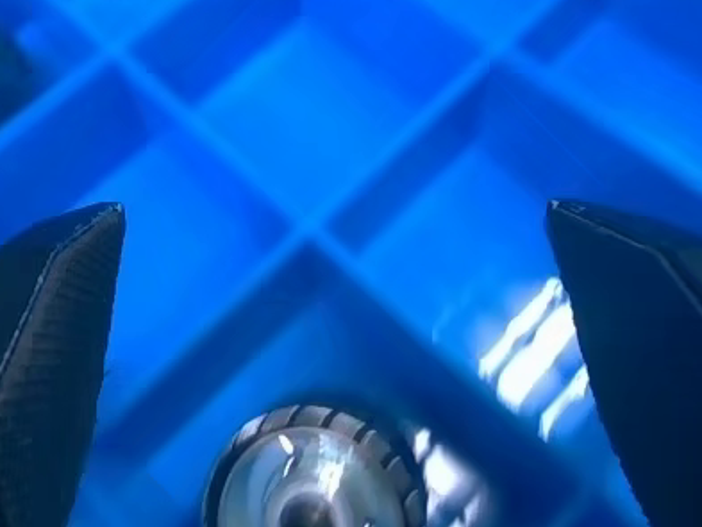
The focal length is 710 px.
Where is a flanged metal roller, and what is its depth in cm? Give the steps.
Location: (315, 517)
Opposite edges: (206, 496), (426, 496)
Size in pixels = 426 − 206 = 220 px
True size ≈ 3.6 cm
Depth = focal length × true size / size in pixels = 710 × 3.6 / 220 = 11.6 cm
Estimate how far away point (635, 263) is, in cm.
7.9
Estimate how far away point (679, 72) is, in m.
0.16
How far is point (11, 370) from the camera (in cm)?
6.3
